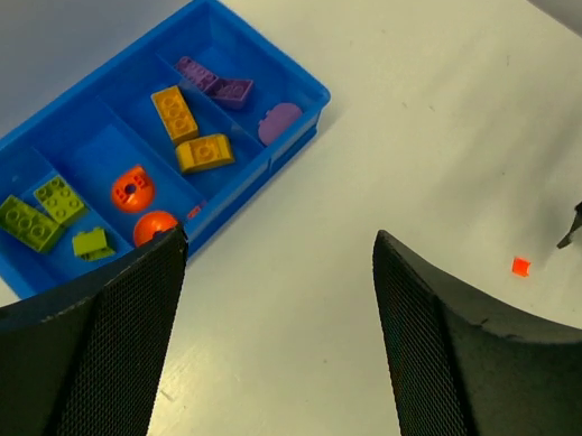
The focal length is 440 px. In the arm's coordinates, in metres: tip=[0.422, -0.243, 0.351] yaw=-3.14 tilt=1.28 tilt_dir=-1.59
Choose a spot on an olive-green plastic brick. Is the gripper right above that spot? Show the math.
Olive-green plastic brick: pixel (16, 215)
Going straight down, the gripper lands at: (262, 326)
Error right in the picture ≈ -0.264 m
Error up in the picture ≈ 0.102 m
Picture right, in the arm's axes = (cos(yaw), sin(yaw)) = (cos(-3.14), sin(-3.14)) = (-1.000, -0.002)
Picture up, in the arm's axes = (-sin(yaw), cos(yaw)) = (0.002, -1.000)
Move = error right × picture right + error up × picture up = -0.264 × (-1.000, -0.002) + 0.102 × (0.002, -1.000) = (0.264, -0.101) m
Goal = tip + move = (0.422, -0.243) + (0.264, -0.101) = (0.686, -0.344) m
Length of the move = √(0.264² + (-0.101)²) = 0.283 m
Lined up (within 0.02 m)? 0.283 ≥ 0.02, so no
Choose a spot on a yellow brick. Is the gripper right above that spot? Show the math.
Yellow brick: pixel (169, 103)
Going straight down, the gripper lands at: (262, 326)
Error right in the picture ≈ -0.122 m
Error up in the picture ≈ 0.249 m
Picture right, in the arm's axes = (cos(yaw), sin(yaw)) = (cos(-3.14), sin(-3.14)) = (-1.000, -0.002)
Picture up, in the arm's axes = (-sin(yaw), cos(yaw)) = (0.002, -1.000)
Move = error right × picture right + error up × picture up = -0.122 × (-1.000, -0.002) + 0.249 × (0.002, -1.000) = (0.122, -0.249) m
Goal = tip + move = (0.422, -0.243) + (0.122, -0.249) = (0.544, -0.492) m
Length of the move = √(0.122² + (-0.249)²) = 0.277 m
Lined up (within 0.02 m)? 0.277 ≥ 0.02, so no
